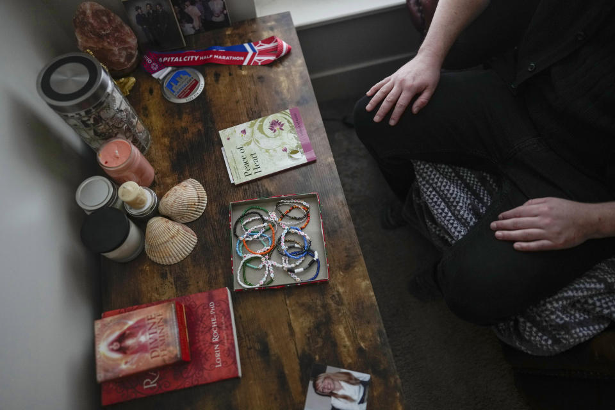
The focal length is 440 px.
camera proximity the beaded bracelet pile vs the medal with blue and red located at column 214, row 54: beaded bracelet pile
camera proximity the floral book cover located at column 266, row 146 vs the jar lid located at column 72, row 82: jar lid
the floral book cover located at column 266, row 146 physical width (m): 0.10
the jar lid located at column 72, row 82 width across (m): 0.11
